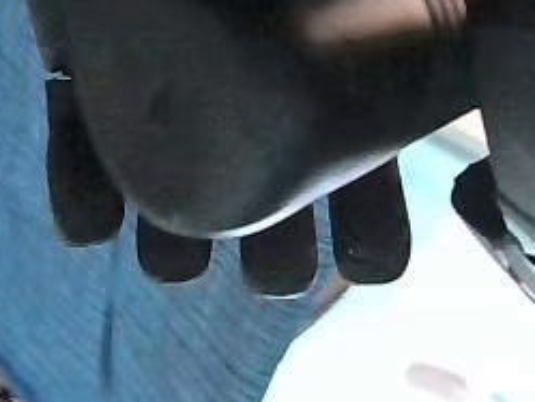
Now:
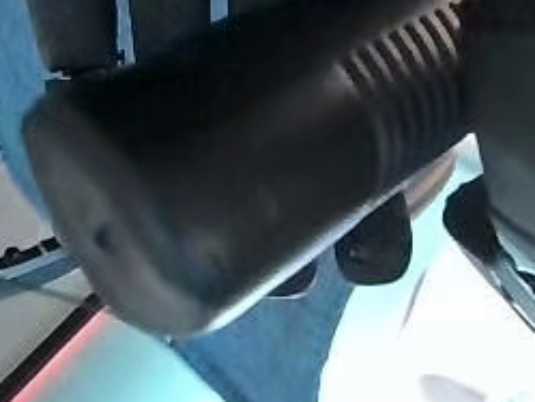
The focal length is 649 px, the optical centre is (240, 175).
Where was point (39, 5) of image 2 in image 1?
on the gripper
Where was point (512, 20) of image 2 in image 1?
on the gripper
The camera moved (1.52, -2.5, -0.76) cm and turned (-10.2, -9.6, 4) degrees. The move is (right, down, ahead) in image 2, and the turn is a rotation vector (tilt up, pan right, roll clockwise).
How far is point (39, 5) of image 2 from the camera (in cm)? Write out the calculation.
Match in image 1: it moves with the camera, so can't triangulate
Depth by eye ≈ 11.5 cm
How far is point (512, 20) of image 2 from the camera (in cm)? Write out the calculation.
Match in image 1: it moves with the camera, so can't triangulate
Depth by eye ≈ 6.2 cm
